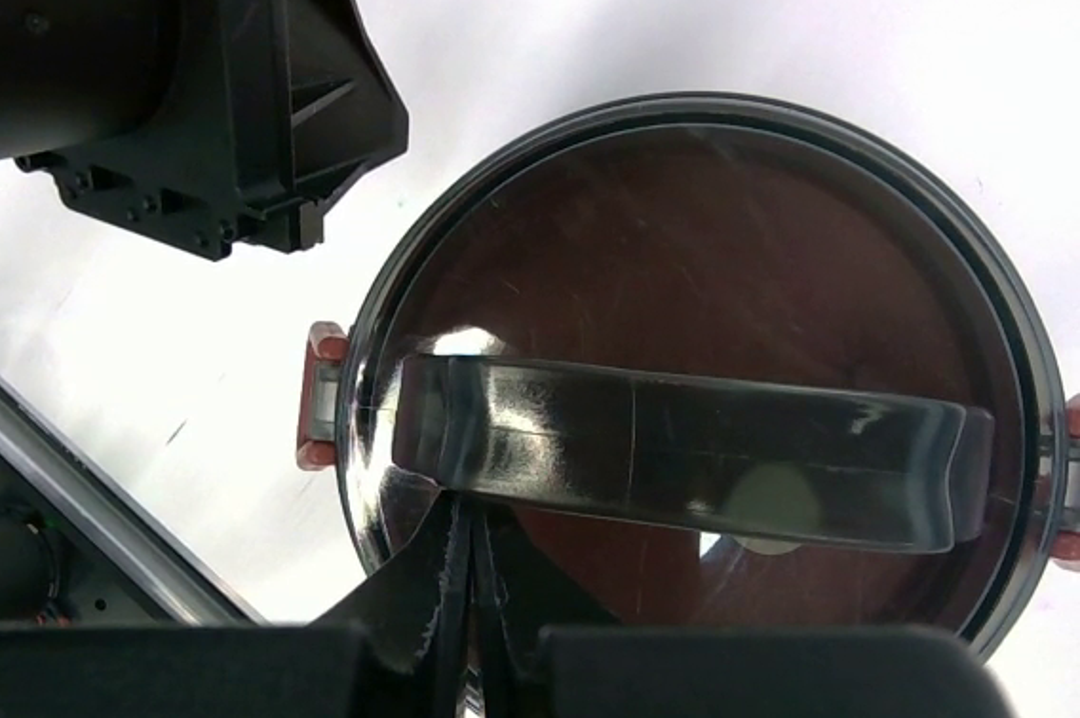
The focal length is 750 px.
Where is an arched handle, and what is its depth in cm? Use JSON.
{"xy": [782, 462], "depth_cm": 10.6}
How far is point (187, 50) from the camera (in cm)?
11.8
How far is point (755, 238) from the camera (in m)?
0.16
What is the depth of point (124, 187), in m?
0.15
